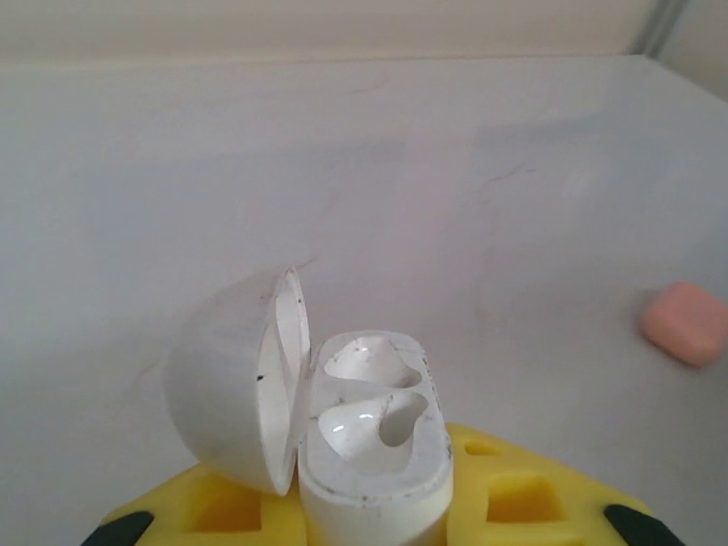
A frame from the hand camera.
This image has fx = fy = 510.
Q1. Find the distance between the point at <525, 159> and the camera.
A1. around 45.2 cm

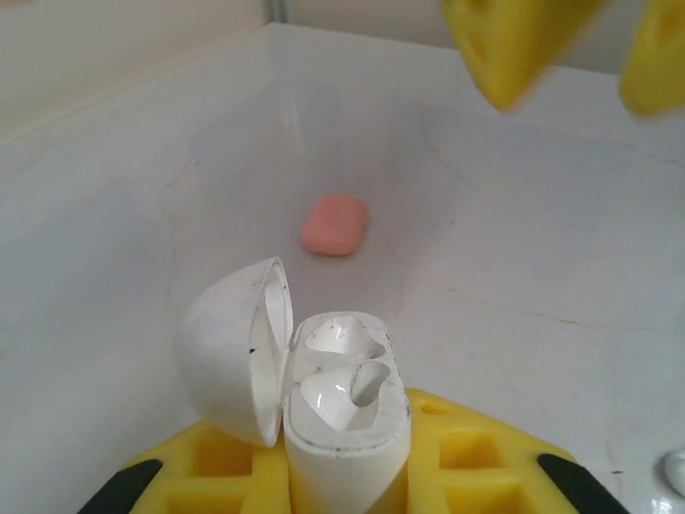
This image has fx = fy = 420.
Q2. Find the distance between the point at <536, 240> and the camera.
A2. around 32.2 cm

